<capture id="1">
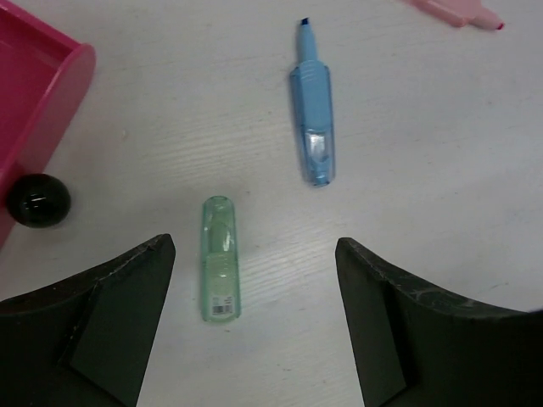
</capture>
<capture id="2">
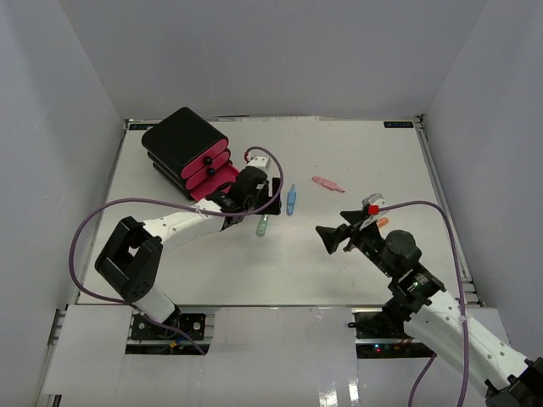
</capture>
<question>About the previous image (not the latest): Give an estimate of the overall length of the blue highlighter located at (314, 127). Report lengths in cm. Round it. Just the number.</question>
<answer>12</answer>
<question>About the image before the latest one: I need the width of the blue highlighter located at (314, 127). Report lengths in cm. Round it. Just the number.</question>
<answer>3</answer>
